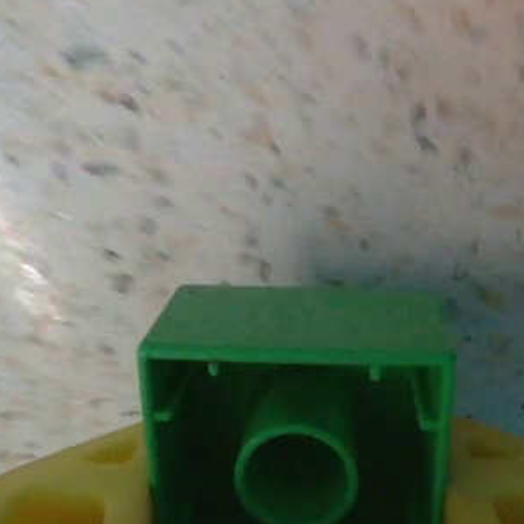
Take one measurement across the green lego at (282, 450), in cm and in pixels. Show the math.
True span ≈ 3.0 cm
Edge pixels: (149, 450), (447, 450)
Span in pixels = 447 − 149 = 298 px
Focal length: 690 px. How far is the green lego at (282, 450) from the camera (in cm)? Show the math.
Distance from the camera = focal length × true span / span in pixels = 690 × 3.0 / 298 = 6.9 cm
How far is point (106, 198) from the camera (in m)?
0.103
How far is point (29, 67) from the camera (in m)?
0.099
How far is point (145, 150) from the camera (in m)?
0.100
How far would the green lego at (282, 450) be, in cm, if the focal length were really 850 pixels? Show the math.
Distance from the camera = focal length × true span / span in pixels = 850 × 3.0 / 298 = 8.6 cm
